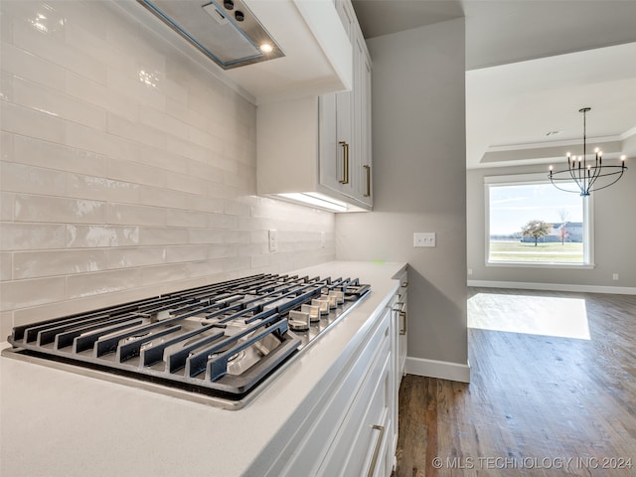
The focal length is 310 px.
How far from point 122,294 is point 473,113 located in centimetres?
442

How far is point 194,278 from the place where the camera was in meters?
1.17

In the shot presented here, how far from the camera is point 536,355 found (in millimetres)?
2773

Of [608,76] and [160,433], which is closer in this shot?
[160,433]

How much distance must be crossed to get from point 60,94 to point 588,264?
25.4 feet

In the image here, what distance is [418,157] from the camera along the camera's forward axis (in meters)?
2.43

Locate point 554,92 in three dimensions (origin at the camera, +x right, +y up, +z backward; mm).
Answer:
(2711, 1672, -3574)

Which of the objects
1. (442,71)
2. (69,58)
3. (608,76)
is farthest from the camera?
(608,76)

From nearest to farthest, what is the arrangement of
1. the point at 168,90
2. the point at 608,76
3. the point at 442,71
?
the point at 168,90 → the point at 442,71 → the point at 608,76

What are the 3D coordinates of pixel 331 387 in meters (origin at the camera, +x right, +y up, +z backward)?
(0.03, -0.28, -0.58)

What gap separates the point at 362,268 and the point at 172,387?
1.70 metres

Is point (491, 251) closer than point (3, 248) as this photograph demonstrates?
No

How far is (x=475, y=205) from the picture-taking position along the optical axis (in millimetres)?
6543

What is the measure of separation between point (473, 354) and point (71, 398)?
3060mm

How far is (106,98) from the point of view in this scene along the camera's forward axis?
0.87 m

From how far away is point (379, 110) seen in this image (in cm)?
254

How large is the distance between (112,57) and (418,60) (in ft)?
7.33

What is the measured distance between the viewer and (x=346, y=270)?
194cm

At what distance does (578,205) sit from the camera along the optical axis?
6000mm

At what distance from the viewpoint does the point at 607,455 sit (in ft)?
5.02

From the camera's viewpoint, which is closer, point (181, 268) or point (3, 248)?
point (3, 248)

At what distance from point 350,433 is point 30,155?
0.96 meters

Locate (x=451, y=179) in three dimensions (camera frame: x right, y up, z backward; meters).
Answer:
(1.01, 0.45, -2.35)
